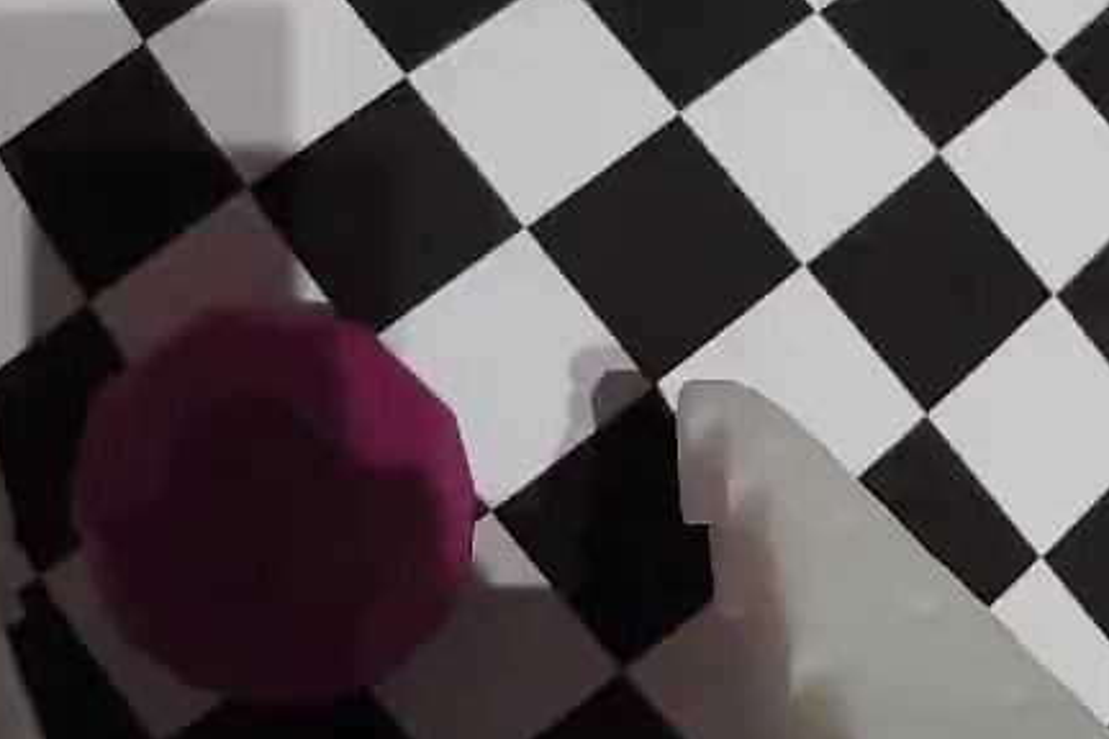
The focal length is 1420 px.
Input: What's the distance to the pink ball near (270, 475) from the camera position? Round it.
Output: 11 cm.
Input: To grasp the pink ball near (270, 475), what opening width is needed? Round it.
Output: Best guess: 3 cm.
